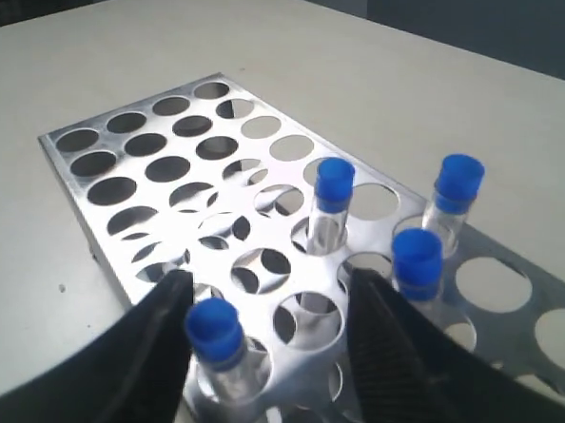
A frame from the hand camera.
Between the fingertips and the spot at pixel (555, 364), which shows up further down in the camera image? In the camera image, the spot at pixel (555, 364) appears further down.
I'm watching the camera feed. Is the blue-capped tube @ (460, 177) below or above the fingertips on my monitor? In the image, the blue-capped tube @ (460, 177) is above the fingertips.
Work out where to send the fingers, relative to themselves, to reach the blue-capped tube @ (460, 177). It needs 5.5 centimetres right, 2.4 centimetres up and 2.6 centimetres forward.
